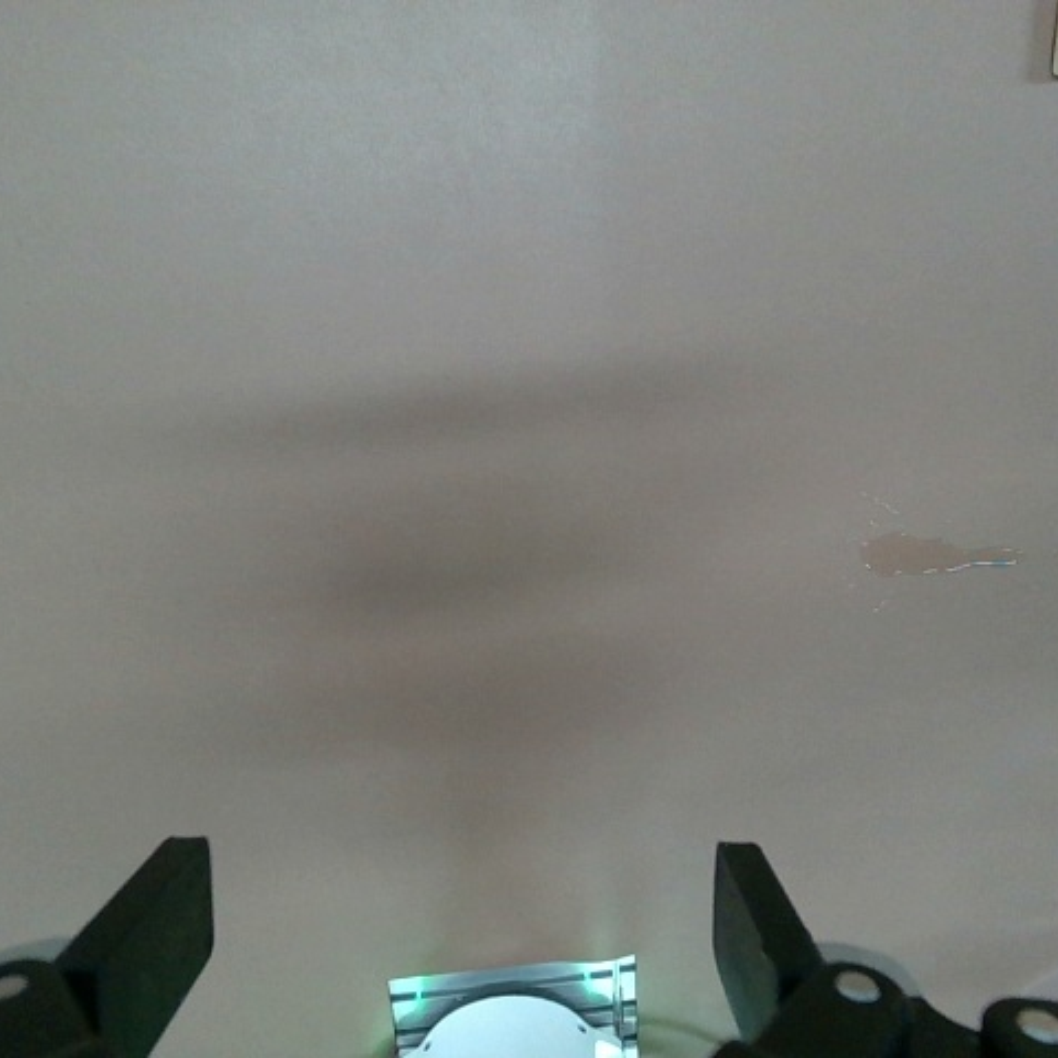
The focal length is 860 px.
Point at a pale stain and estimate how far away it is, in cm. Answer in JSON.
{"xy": [898, 552], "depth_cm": 56.4}
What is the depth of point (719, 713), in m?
0.598
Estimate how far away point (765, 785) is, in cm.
62.3
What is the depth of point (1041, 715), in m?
0.618
